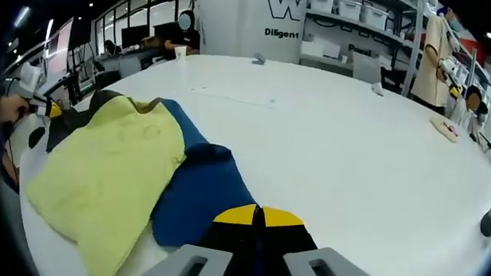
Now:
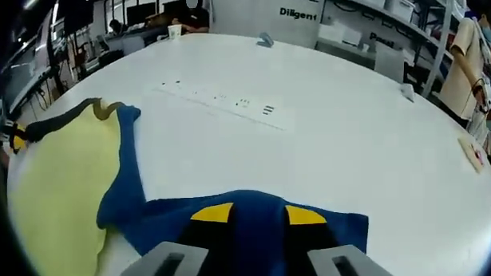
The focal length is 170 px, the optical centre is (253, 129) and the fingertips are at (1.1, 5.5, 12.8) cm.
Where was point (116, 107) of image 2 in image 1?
[159, 101]
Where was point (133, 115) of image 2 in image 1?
[177, 105]
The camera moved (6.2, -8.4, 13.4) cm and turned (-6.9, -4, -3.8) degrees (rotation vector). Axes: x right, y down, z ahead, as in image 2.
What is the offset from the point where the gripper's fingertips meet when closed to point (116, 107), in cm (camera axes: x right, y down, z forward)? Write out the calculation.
In image 1: (159, 101)
Lens distortion: too large to triangulate
Depth by eye ≈ 20.2 cm
Right of the camera ≈ -21.8 cm
Down from the camera ≈ -3.6 cm
From the fingertips = (right, down, depth) - fingertips = (-21.8, -3.6, 20.2) - (1.1, 5.5, 12.8) = (-22.9, -9.1, 7.4) cm
Between the fingers? no
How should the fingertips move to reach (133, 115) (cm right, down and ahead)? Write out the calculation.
In image 1: (177, 105)
Lens distortion: too large to triangulate
Depth by eye ≈ 21.1 cm
Right of the camera ≈ -18.3 cm
Down from the camera ≈ -2.2 cm
From the fingertips = (right, down, depth) - fingertips = (-18.3, -2.2, 21.1) - (1.1, 5.5, 12.8) = (-19.4, -7.7, 8.3) cm
Between the fingers? no
